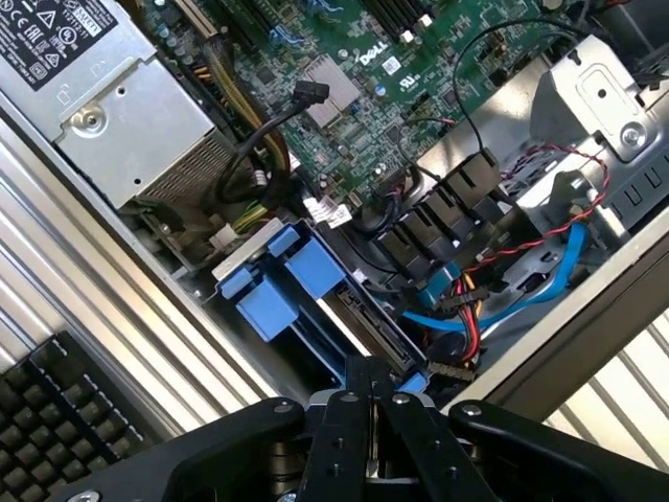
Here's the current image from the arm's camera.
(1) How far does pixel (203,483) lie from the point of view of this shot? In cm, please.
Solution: around 8.5 cm
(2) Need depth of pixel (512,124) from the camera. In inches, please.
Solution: around 14.7 in
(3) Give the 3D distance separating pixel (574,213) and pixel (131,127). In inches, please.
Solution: around 9.9 in
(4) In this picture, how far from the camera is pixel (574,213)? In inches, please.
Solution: around 9.8 in
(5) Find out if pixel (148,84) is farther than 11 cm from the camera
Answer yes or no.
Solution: yes
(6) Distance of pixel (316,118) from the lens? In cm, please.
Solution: around 34.3 cm
